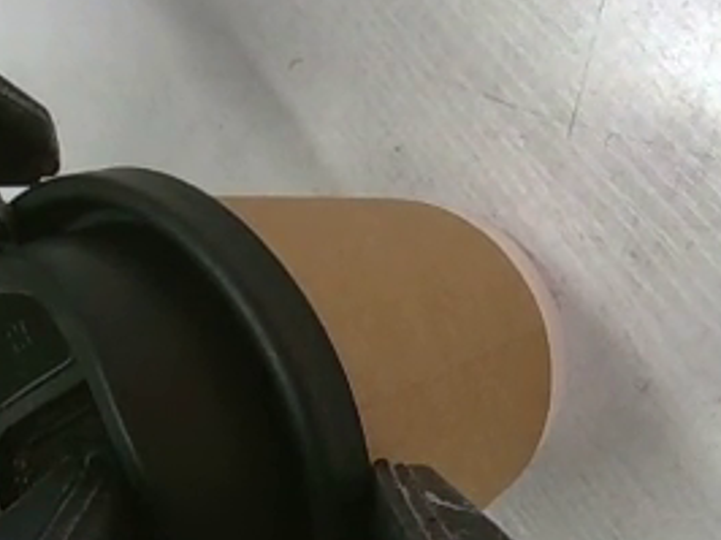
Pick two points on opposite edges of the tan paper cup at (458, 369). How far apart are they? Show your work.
Physical span ≈ 6.1 cm
Edge pixels: (358, 198), (519, 472)
Apparent span = √((519 - 358)² + (472 - 198)²) = 318 px
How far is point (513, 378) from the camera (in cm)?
19.4
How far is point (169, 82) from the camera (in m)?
0.269
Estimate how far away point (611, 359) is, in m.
0.203
